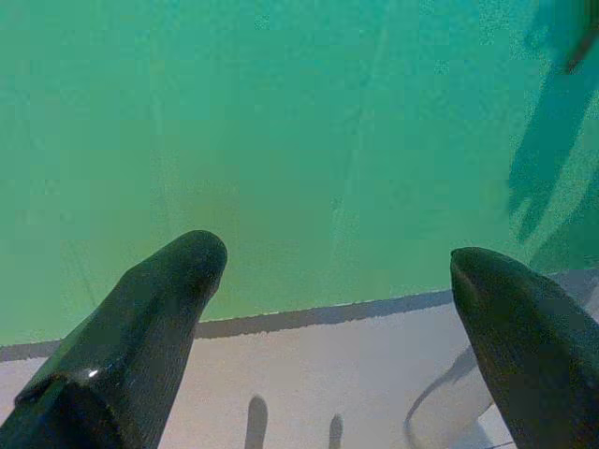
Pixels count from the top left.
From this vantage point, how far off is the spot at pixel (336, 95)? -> Roughly 15.3 cm.
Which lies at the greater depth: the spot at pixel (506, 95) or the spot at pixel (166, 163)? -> The more distant is the spot at pixel (506, 95).
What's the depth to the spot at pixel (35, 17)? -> About 10.6 cm.
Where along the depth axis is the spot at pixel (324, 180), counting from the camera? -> That's 18.0 cm.
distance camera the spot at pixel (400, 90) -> Estimated at 16.0 cm.
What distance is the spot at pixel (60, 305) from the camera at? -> I'd estimate 18.2 cm.
